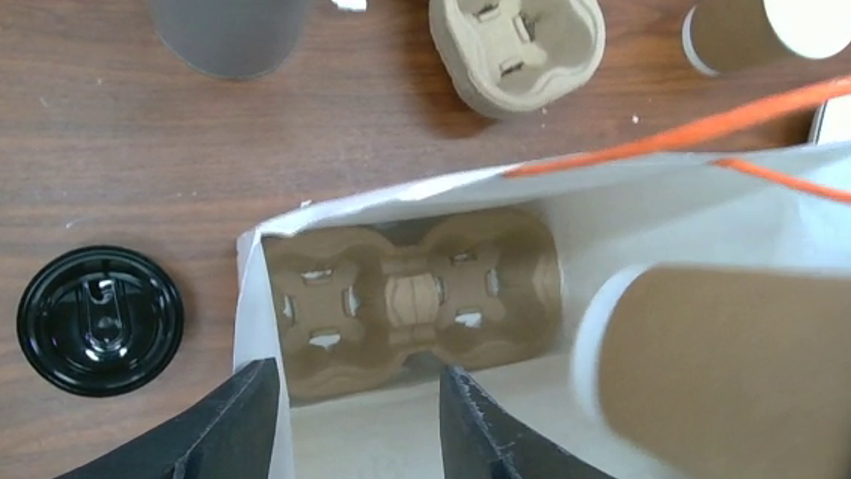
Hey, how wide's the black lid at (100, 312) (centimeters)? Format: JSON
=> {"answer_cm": 8.8}
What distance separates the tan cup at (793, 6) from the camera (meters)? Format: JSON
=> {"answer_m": 0.397}
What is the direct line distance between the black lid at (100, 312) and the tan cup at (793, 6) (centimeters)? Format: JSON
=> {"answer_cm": 49.9}
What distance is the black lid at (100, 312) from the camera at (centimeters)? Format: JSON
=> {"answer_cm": 35.6}
